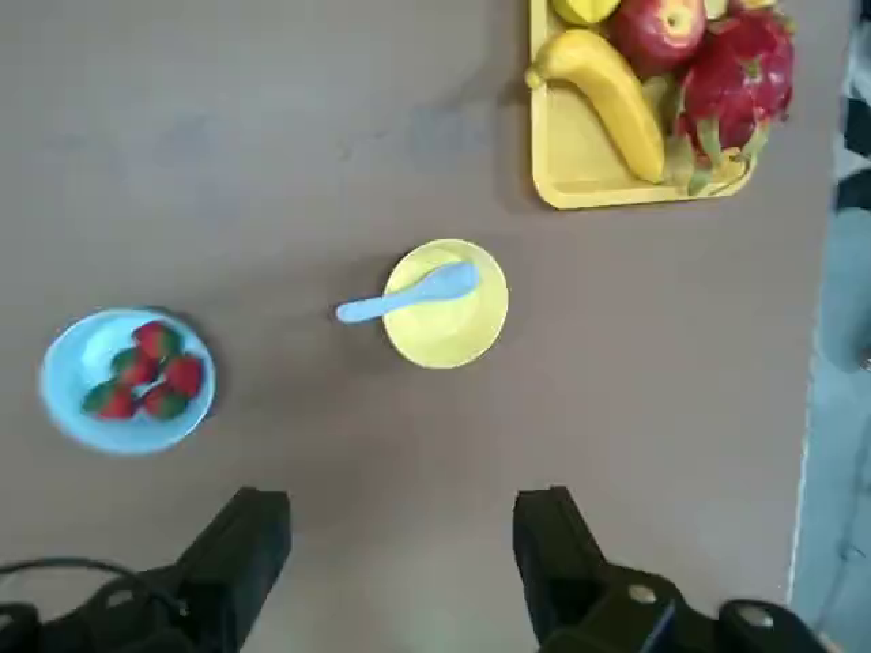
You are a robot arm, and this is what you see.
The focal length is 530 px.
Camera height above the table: 487 mm.
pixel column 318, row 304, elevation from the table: 0 mm.
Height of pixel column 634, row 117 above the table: 43 mm.
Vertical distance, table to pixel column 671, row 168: 43 mm.
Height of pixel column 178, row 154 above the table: 0 mm.
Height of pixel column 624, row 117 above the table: 37 mm.
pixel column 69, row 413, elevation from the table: 39 mm.
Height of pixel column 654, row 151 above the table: 43 mm.
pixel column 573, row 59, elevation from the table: 58 mm.
